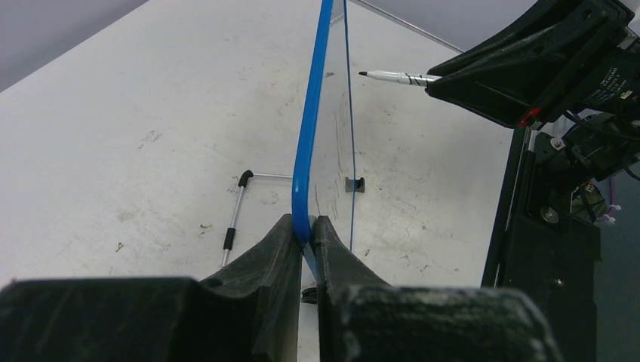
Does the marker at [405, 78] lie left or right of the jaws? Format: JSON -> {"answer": "right"}
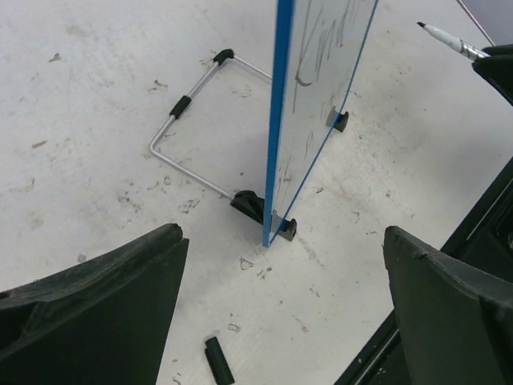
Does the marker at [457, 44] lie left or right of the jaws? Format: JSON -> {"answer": "right"}
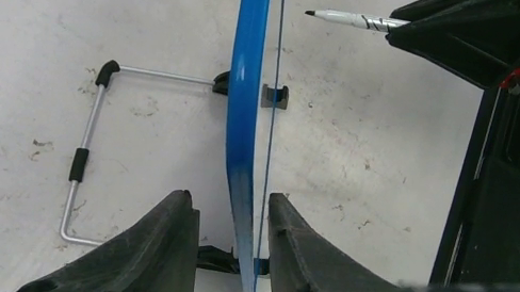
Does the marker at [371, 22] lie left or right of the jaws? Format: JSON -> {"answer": "right"}
